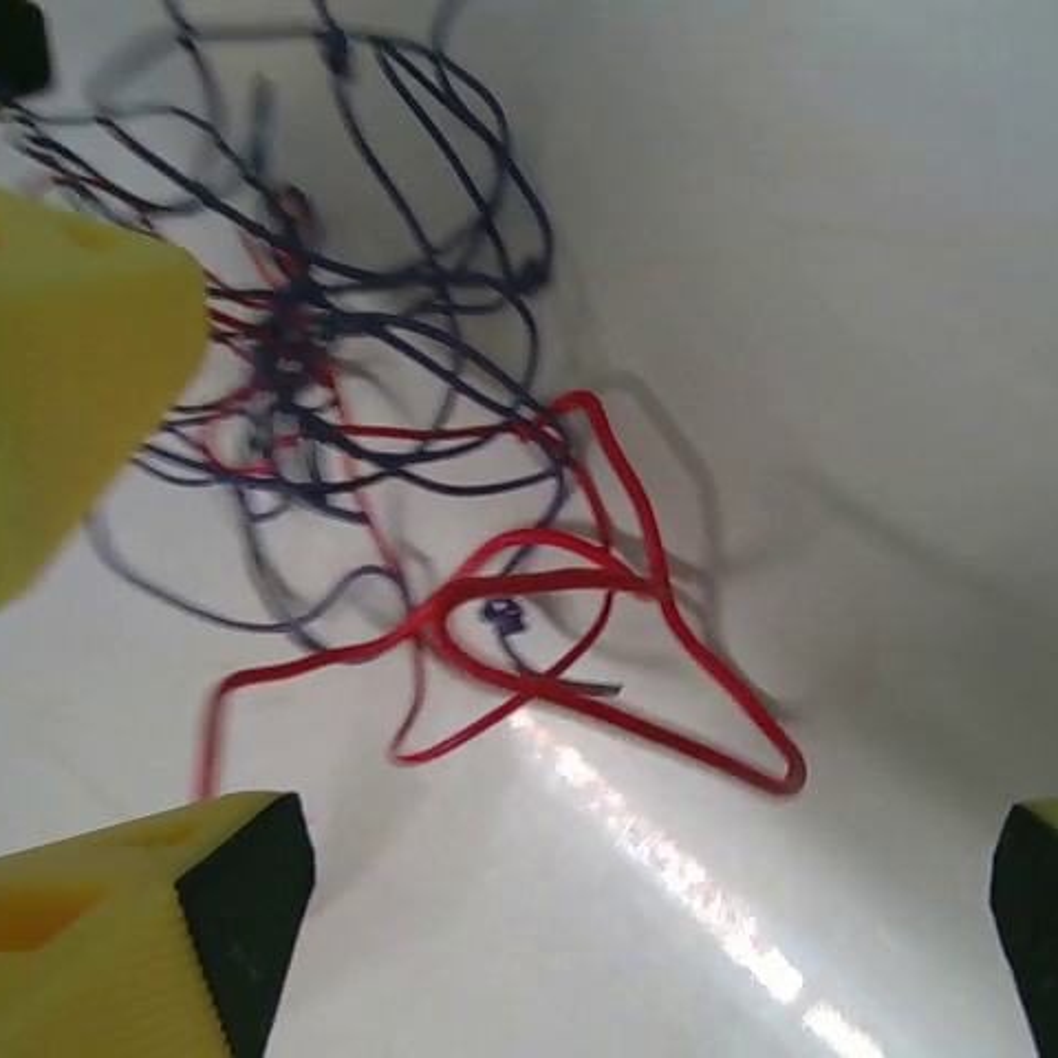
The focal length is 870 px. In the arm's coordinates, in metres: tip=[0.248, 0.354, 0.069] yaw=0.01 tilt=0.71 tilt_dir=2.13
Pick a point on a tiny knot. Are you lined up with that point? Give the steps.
Tiny knot: pixel (503, 616)
Where the gripper would land if it went straight down: (780, 771)
Gap right in the picture ≈ -0.054 m
Gap up in the picture ≈ 0.026 m
Picture right, in the arm's axes = (cos(yaw), sin(yaw)) = (cos(0.01), sin(0.01)) = (1.000, 0.010)
Picture up, in the arm's axes = (-sin(yaw), cos(yaw)) = (-0.010, 1.000)
Move = gap right * picture right + gap up * picture up = -0.054 * (1.000, 0.010) + 0.026 * (-0.010, 1.000) = (-0.054, 0.025) m
Goal = tip + move = (0.248, 0.354) + (-0.054, 0.025) = (0.194, 0.379) m
Distance to move = sqrt((-0.054)^2 + 0.025^2) = 0.060 m
Lined up (within 0.02 m)? 0.060 >= 0.02, so no
